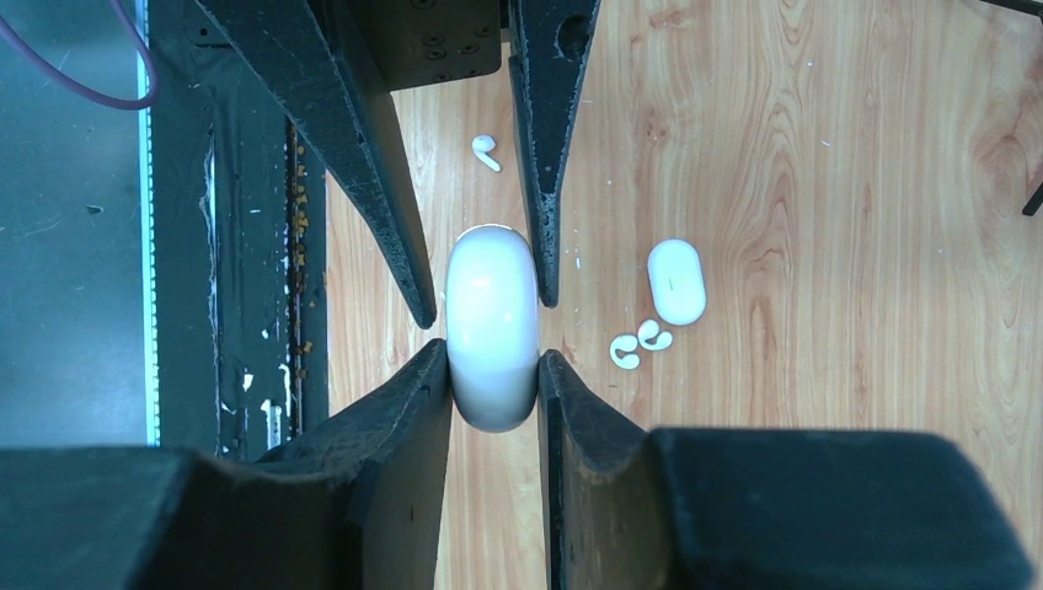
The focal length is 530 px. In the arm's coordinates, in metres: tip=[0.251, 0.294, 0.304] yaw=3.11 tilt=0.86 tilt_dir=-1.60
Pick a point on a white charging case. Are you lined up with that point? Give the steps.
White charging case: pixel (492, 322)
Spot straight below the gripper: (495, 355)
Error right in the image: about 0.001 m
Error up in the image: about 0.012 m
Image right, in the arm's axes = (cos(yaw), sin(yaw)) = (cos(3.11), sin(3.11)) = (-1.000, 0.032)
Image up, in the arm's axes = (-sin(yaw), cos(yaw)) = (-0.032, -1.000)
Move = error right * image right + error up * image up = 0.001 * (-1.000, 0.032) + 0.012 * (-0.032, -1.000) = (-0.001, -0.012) m
New position = tip + move = (0.251, 0.294) + (-0.001, -0.012) = (0.250, 0.282) m
Distance to move = sqrt((-0.001)^2 + (-0.012)^2) = 0.012 m
Lined up (within 0.02 m)? 0.012 < 0.02, so yes
